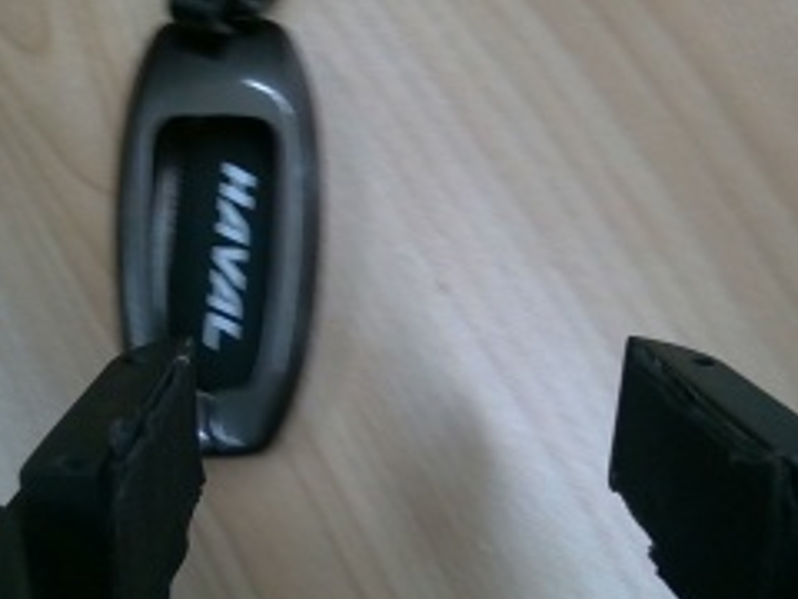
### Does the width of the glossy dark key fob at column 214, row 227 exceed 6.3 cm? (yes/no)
No.

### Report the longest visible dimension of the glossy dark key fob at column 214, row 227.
8.2 cm.

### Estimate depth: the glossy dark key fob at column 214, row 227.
14.5 cm.

